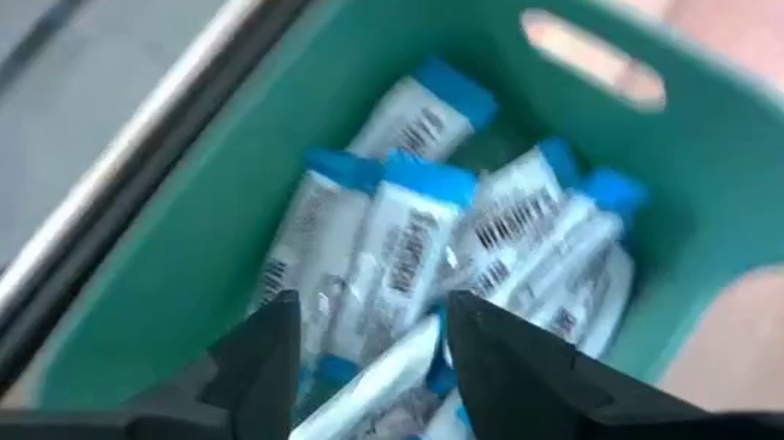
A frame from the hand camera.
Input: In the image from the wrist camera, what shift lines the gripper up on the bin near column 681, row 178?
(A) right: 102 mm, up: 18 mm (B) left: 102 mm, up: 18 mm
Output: (A)
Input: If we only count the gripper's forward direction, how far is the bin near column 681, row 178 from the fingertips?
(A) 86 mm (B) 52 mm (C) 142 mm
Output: (B)
